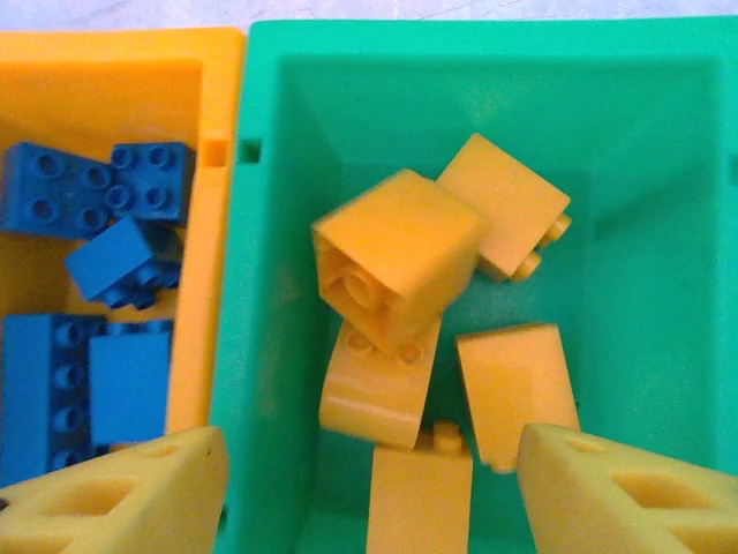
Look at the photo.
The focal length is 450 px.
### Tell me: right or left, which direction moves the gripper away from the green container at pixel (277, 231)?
Right

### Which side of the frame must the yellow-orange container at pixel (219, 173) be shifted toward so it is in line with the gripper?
Right

